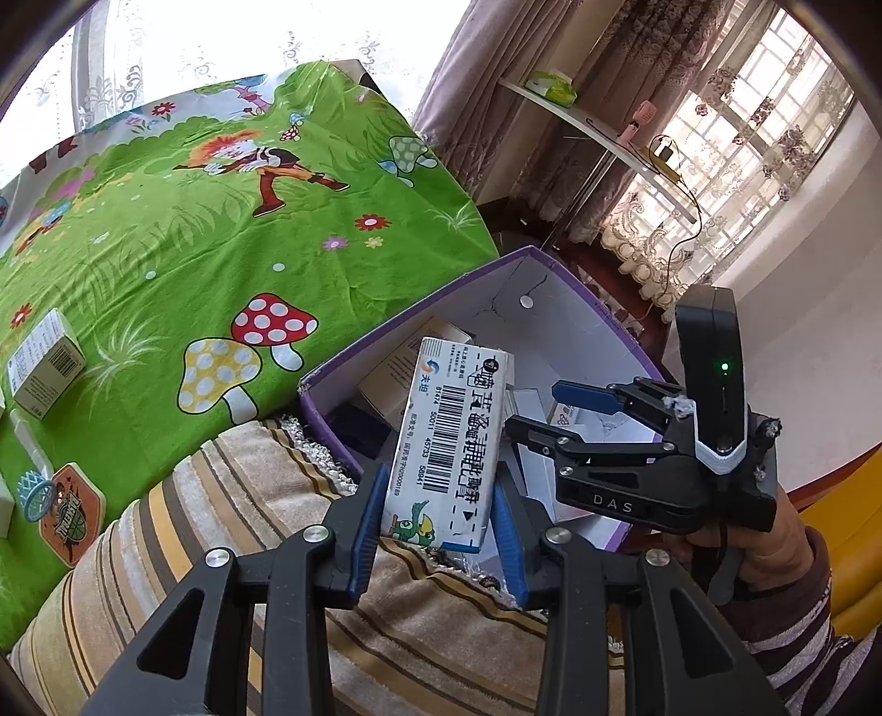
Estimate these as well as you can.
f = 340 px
**How wide do my fingers need to spread to hold the white barcode carton? No need to be exact.**
I'd say 0.03 metres.

**Which lies at the greater depth: the striped cushion or the green cartoon tablecloth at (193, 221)?**
The more distant is the green cartoon tablecloth.

**Which has more distance from the camera: the purple box or the white barcode carton?**
It would be the purple box.

